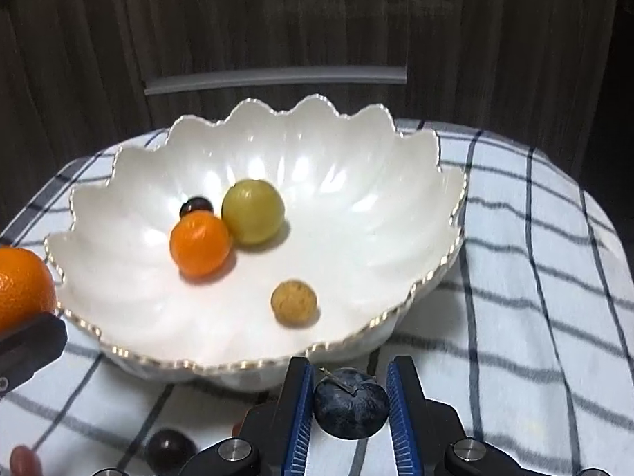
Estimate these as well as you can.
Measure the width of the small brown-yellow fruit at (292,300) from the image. 0.027 m
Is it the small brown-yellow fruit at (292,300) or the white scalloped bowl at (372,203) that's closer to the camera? The small brown-yellow fruit
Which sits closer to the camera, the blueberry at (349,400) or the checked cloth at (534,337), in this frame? The blueberry
